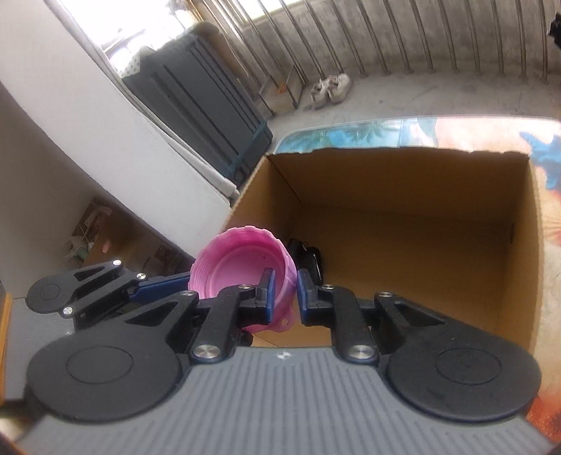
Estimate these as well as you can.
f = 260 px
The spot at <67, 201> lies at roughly 42.2 inches from the camera.
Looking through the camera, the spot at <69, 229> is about 43.8 inches away.
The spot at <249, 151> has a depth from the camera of 53.5 inches.
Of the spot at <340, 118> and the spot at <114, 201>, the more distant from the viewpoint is the spot at <340, 118>.
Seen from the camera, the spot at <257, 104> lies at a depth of 67.1 inches.
